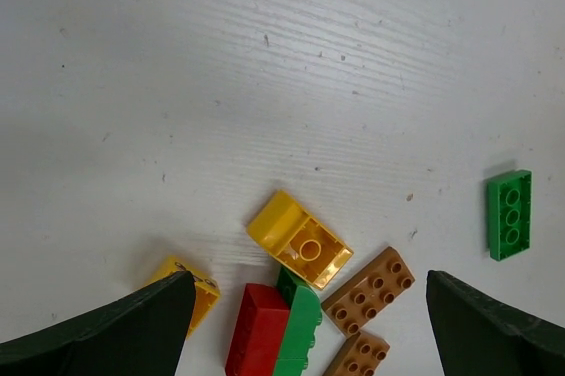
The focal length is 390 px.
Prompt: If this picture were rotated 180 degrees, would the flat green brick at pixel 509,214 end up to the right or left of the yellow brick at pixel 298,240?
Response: left

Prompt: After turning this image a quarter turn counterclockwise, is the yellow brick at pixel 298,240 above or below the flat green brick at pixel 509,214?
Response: below

